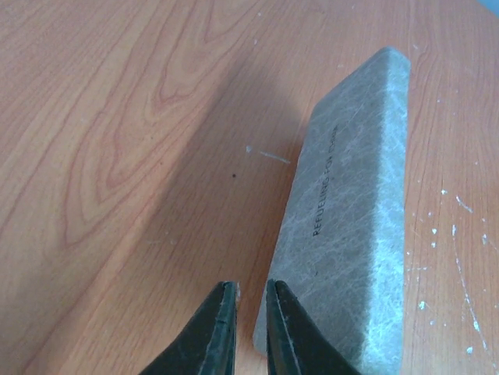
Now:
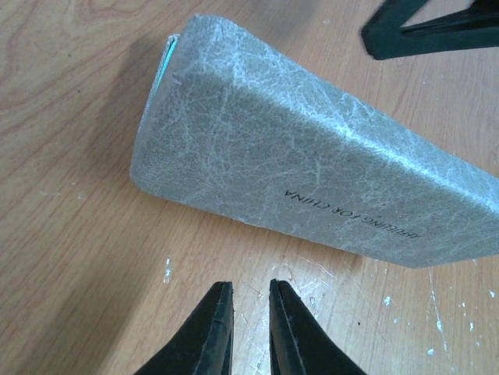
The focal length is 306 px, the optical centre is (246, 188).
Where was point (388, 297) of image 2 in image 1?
[422, 302]
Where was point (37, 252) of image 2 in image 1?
[151, 286]
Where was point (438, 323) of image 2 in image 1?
[475, 323]
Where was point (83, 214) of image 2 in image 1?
[176, 255]
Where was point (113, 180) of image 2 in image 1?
[193, 227]
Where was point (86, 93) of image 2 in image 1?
[166, 164]
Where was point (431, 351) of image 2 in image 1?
[470, 349]
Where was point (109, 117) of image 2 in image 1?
[184, 180]
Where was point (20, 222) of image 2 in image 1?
[137, 265]
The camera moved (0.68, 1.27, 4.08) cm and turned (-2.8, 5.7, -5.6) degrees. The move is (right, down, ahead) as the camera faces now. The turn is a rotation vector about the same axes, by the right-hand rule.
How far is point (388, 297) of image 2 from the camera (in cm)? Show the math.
In image 1: (422, 302)
Lens distortion: small
With the camera's turn undone = (422, 302) rotated by (2.8, -5.7, 5.6) degrees = (371, 294)
Disparity in x = 371 - 388 = -17 px
Pixels from centre = 371 - 246 = 125 px
Depth = (focal length × move right - pixels from centre × move ahead) / disparity = (306 × 0.68 - 125 × 4.08) / (-17) = (208.08 - 510) / (-17) = -301.92 / (-17) = 17.8 cm
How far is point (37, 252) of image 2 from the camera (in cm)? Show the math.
In image 1: (151, 286)
Lens distortion: small
With the camera's turn undone = (151, 286) rotated by (2.8, -5.7, 5.6) degrees = (109, 262)
Disparity in x = 109 - 37 = 72 px
Pixels from centre = 109 - 246 = -137 px
Depth = (focal length × move right - pixels from centre × move ahead) / disparity = (306 × 0.68 - (-137) × 4.08) / 72 = (208.08 - (-558.96)) / 72 = 767.04 / 72 = 10.7 cm
